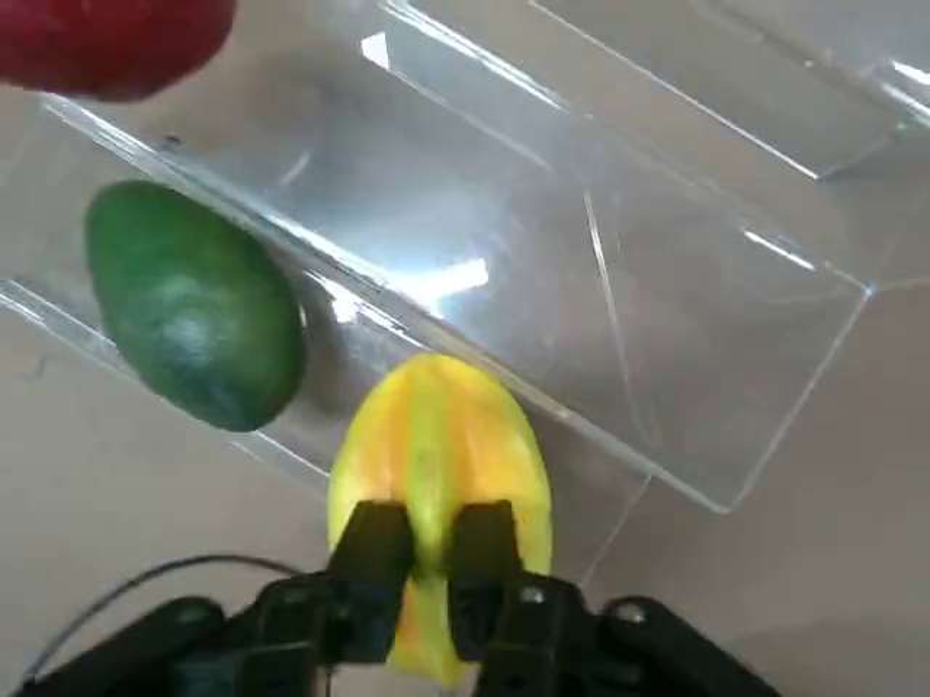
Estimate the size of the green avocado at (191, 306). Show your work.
True size ≈ 8.2 cm
Edges: (84, 236), (301, 377)
Apparent size = √((301 - 84)² + (377 - 236)²) = 259 px
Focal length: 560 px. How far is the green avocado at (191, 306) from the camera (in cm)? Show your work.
Depth = focal length × true size / apparent size = 560 × 8.2 / 259 = 17.7 cm
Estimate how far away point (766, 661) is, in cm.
25.6
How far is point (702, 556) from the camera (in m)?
0.26
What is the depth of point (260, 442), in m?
0.25
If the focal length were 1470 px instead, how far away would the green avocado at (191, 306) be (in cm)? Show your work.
Depth = focal length × true size / apparent size = 1470 × 8.2 / 259 = 46.5 cm
